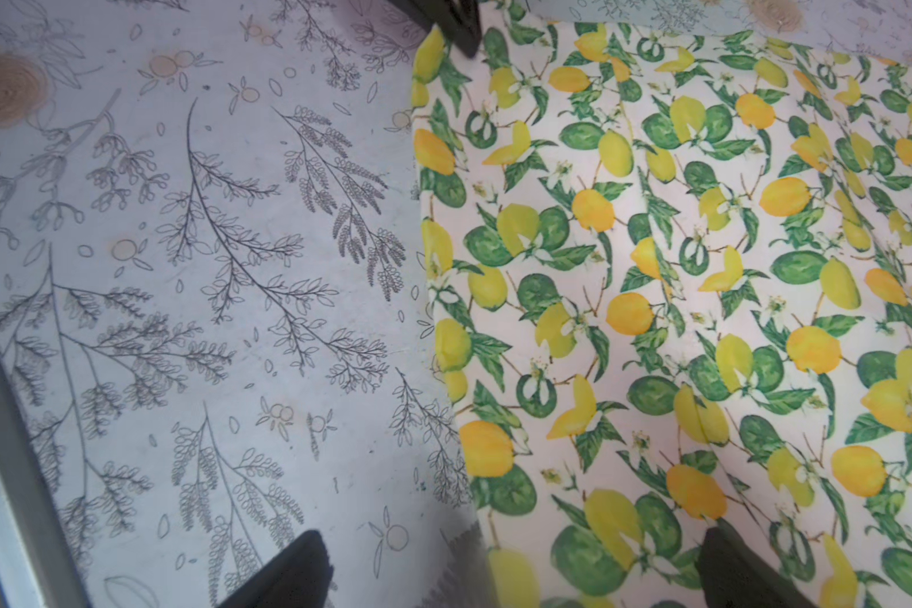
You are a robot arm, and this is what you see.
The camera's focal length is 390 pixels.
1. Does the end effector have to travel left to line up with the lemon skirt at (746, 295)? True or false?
False.
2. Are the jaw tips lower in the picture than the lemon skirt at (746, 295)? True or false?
True.
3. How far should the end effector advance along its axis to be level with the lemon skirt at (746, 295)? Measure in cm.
12 centimeters.
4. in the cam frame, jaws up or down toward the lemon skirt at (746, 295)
Up.
